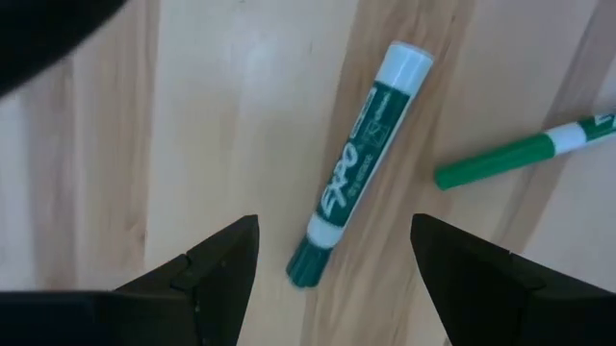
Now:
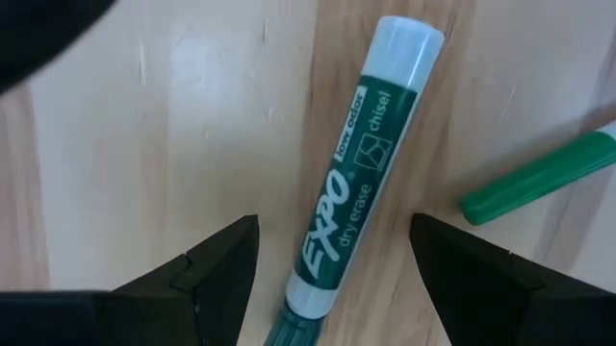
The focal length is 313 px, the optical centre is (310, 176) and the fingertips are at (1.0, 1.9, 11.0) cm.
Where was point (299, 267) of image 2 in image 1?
[318, 209]
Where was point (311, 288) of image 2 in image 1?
[324, 225]
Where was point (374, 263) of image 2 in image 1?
[375, 215]
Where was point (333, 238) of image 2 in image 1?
[343, 190]
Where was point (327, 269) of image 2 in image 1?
[337, 212]
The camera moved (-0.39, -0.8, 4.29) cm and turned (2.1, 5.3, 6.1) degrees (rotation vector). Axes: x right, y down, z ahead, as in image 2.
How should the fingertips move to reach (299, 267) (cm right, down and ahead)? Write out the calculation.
Match in image 1: (318, 209)
Lens distortion: small
Corrected for the turn = (318, 209) rotated by (-2.1, -5.3, -6.1) degrees = (293, 221)
Shift in y = 221 - 267 = -46 px
Pixels from centre = 221 - 176 = 45 px
Depth = (focal length · move down - pixels from centre · move ahead) / shift = (313 · (-0.8) - 45 · 4.29) / (-46) = (-250.4 - 193.05) / (-46) = -443.45 / (-46) = 9.6 cm
Right of the camera = (x - centre x) · depth / focal length = (299 - 310) · 9.6 / 313 = -0.3 cm
Down from the camera = (y - centre y) · depth / focal length = (267 - 176) · 9.6 / 313 = 2.8 cm
Offset = (right, down, depth) - fingertips = (-0.3, 2.8, 9.6) - (1.0, 1.9, 11.0) = (-1.3, 0.9, -1.4) cm
Is that point where the fingertips would close? yes
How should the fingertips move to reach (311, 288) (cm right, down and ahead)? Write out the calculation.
Match in image 1: (324, 225)
Lens distortion: small
Corrected for the turn = (324, 225) rotated by (-2.1, -5.3, -6.1) degrees = (301, 237)
Shift in y = 237 - 288 = -51 px
Pixels from centre = 237 - 176 = 61 px
Depth = (focal length · move down - pixels from centre · move ahead) / shift = (313 · (-0.8) - 61 · 4.29) / (-51) = (-250.4 - 261.69) / (-51) = -512.09 / (-51) = 10.0 cm
Right of the camera = (x - centre x) · depth / focal length = (311 - 310) · 10.0 / 313 = 0.0 cm
Down from the camera = (y - centre y) · depth / focal length = (288 - 176) · 10.0 / 313 = 3.6 cm
Offset = (right, down, depth) - fingertips = (0.0, 3.6, 10.0) - (1.0, 1.9, 11.0) = (-1.0, 1.7, -1.0) cm
Is that point where the fingertips would close? maybe
